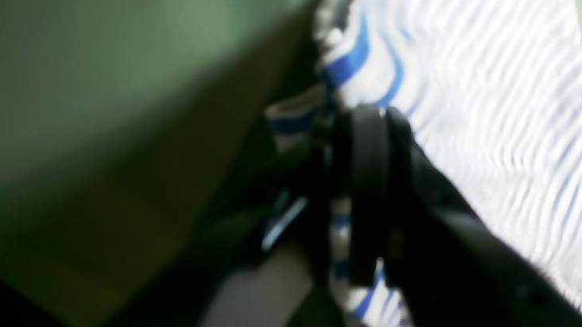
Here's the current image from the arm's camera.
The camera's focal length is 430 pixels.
Quick one: depth of the surface at (186, 84)? Answer in millimetres. Number only.
Answer:
215
Is the surface at (15, 253) nearer to the camera than the surface at (199, 43), or the other way round?
Answer:
surface at (15, 253)
Where along the depth axis is the surface at (261, 159), counting from the camera? Answer in millimetres. Number only.
Answer:
239
Tell me the distance between the camera and the surface at (7, 155). Answer in millimetres. Number only.
Answer:
178
how far away is the surface at (186, 84) from the surface at (7, 155)
Answer in millimetres. Number only.
Answer:
76
distance camera the surface at (163, 60)
Answer in millimetres. Number only.
Answer:
209
From the camera, how far is the surface at (114, 225)? Answer in millimetres. Number only.
Answer:
198
